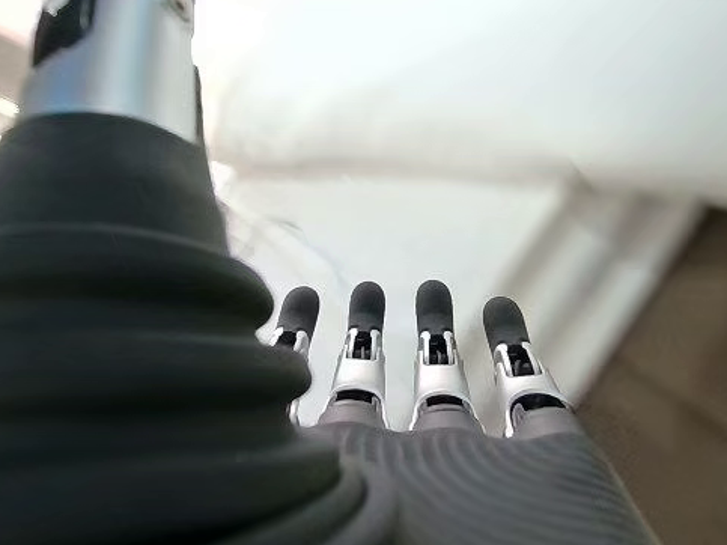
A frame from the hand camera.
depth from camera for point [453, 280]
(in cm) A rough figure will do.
Roughly 49 centimetres from the viewpoint.
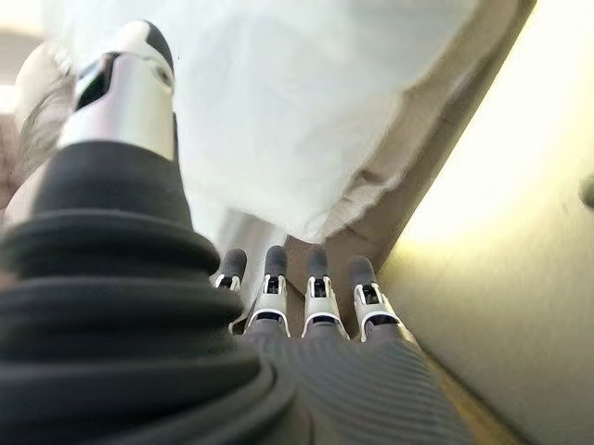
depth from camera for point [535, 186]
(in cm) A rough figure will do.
Roughly 46 centimetres from the viewpoint.
